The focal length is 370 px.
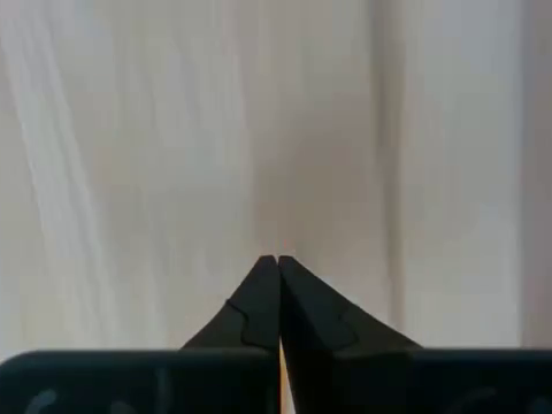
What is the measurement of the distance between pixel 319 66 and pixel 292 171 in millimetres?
38

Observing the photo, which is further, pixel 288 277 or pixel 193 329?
pixel 193 329

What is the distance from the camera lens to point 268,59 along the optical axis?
132 mm

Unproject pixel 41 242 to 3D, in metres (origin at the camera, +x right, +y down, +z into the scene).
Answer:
(-0.098, 0.015, 0.147)

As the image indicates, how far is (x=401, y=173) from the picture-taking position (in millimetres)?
137

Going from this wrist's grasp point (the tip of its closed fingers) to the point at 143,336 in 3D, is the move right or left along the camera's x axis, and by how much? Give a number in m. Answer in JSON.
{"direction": "left", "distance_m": 0.057}

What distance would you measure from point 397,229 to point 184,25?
0.350 ft

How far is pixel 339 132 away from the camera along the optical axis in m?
0.135

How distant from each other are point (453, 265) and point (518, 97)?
0.061 metres

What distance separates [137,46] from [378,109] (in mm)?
90

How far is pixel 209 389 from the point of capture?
0.035 m

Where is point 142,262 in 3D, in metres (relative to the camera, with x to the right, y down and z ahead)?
(-0.055, 0.023, 0.147)

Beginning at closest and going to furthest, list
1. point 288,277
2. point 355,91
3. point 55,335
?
point 288,277 < point 355,91 < point 55,335

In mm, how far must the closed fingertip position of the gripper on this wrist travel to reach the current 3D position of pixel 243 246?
37

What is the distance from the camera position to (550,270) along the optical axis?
0.460ft

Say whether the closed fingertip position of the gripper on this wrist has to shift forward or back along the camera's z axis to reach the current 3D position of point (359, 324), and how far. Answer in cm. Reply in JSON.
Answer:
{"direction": "back", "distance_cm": 4.3}

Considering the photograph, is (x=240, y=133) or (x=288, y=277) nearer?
(x=288, y=277)

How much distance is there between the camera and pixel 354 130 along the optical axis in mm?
135

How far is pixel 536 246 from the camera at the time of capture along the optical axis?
0.139 metres

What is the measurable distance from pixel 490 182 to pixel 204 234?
10.5 centimetres

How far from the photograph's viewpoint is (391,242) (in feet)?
0.462

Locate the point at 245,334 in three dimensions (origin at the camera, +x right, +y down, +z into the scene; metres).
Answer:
(-0.005, 0.021, 0.062)

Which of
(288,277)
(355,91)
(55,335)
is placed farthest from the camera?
(55,335)

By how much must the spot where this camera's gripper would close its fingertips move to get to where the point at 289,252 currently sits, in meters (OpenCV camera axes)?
(0.004, -0.003, 0.034)

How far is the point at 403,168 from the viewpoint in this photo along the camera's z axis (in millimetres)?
136

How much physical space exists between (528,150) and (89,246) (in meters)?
0.167
